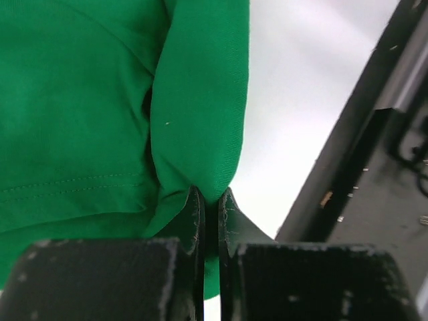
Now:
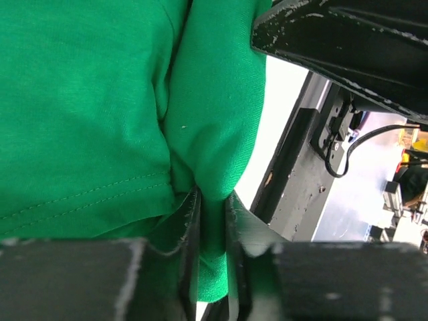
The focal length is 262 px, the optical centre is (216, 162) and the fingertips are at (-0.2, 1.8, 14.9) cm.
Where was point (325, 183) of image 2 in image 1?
[425, 211]
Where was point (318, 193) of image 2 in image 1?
[421, 226]
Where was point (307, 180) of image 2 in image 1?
[392, 204]
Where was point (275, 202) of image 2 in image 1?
[330, 227]
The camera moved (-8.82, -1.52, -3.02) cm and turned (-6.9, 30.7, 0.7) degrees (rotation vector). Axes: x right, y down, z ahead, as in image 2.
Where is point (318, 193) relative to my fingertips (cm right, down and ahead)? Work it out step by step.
Match in image 1: (421, 226)
Lens distortion: small
Without the rotation = (421, 226) rotated by (6.9, -30.7, -0.7) degrees = (248, 182)
Shift in x = 248 - 318 = -70 px
Pixels from centre = 248 - 216 = 32 px
Depth = (focal length * move right - pixels from centre * move ahead) / shift = (262 * (-8.82) - 32 * (-3.02)) / (-70) = (-2310.84 - (-96.64)) / (-70) = -2214.2 / (-70) = 31.6 cm
Right of the camera = (x - centre x) * depth / focal length = (318 - 216) * 31.6 / 262 = 12.3 cm
Down from the camera = (y - centre y) * depth / focal length = (193 - 162) * 31.6 / 262 = 3.7 cm
Offset = (right, down, depth) - fingertips = (12.3, 3.7, 31.6) - (-0.2, 1.8, 14.9) = (12.5, 1.9, 16.7) cm
Between the fingers? no
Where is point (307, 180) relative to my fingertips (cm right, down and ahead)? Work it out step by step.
Match in image 1: (392, 204)
Lens distortion: small
Without the rotation = (392, 204) rotated by (6.9, -30.7, -0.7) degrees = (230, 166)
Shift in x = 230 - 307 = -77 px
Pixels from centre = 230 - 216 = 14 px
Depth = (focal length * move right - pixels from centre * move ahead) / shift = (262 * (-8.82) - 14 * (-3.02)) / (-77) = (-2310.84 - (-42.28)) / (-77) = -2268.56 / (-77) = 29.5 cm
Right of the camera ≈ 10.4 cm
Down from the camera ≈ 2.0 cm
Offset = (right, down, depth) - fingertips = (10.4, 2.0, 29.5) - (-0.2, 1.8, 14.9) = (10.6, 0.2, 14.6) cm
Between the fingers? no
